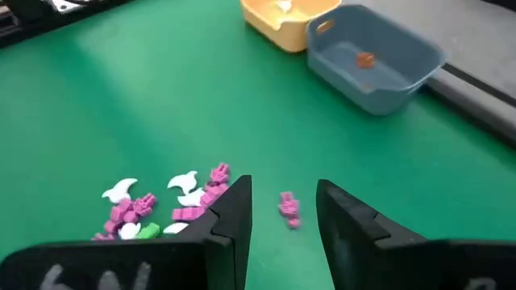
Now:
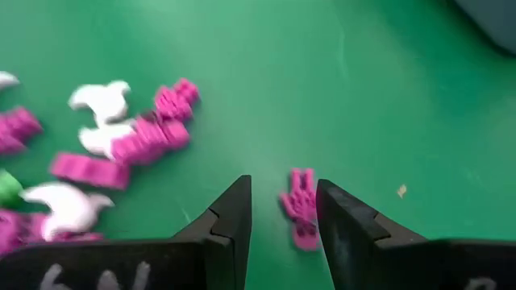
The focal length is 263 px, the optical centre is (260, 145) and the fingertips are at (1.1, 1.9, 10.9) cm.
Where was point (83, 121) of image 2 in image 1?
[177, 193]
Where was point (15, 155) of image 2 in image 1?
[150, 214]
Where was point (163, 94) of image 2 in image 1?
[214, 172]
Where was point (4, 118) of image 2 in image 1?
[141, 198]
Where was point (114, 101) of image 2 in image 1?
[191, 180]
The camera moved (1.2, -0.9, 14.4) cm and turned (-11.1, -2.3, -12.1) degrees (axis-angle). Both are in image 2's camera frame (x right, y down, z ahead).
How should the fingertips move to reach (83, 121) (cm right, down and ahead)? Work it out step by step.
Same point in image 1: (177, 193)
Lens distortion: small
Corrected for the turn = (177, 193) rotated by (11.1, 2.3, 12.1) degrees = (186, 125)
Parallax in x = 186 - 83 = 103 px
Pixels from centre = 186 - 260 = -74 px
Depth = (focal length · move right - pixels from centre · move ahead) / parallax = (263 · 1.2 - (-74) · 14.4) / 103 = (315.6 - (-1065.6)) / 103 = 1381.2 / 103 = 13.4 cm
Right of the camera = (x - centre x) · depth / focal length = (83 - 260) · 13.4 / 263 = -9.0 cm
Down from the camera = (y - centre y) · depth / focal length = (121 - 145) · 13.4 / 263 = -1.2 cm
From the fingertips = (right, down, depth) - fingertips = (-9.0, -1.2, 13.4) - (1.1, 1.9, 10.9) = (-10.1, -3.1, 2.5) cm
Between the fingers? no
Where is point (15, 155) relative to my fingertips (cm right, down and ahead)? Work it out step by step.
Same point in image 1: (150, 214)
Lens distortion: small
Corrected for the turn = (150, 214) rotated by (11.1, 2.3, 12.1) degrees = (158, 139)
Parallax in x = 158 - 15 = 143 px
Pixels from centre = 158 - 260 = -102 px
Depth = (focal length · move right - pixels from centre · move ahead) / parallax = (263 · 1.2 - (-102) · 14.4) / 143 = (315.6 - (-1468.8)) / 143 = 1784.4 / 143 = 12.5 cm
Right of the camera ≈ -11.8 cm
Down from the camera ≈ 0.5 cm
From the fingertips = (right, down, depth) - fingertips = (-11.8, 0.5, 12.5) - (1.1, 1.9, 10.9) = (-12.9, -1.4, 1.6) cm
Between the fingers? no
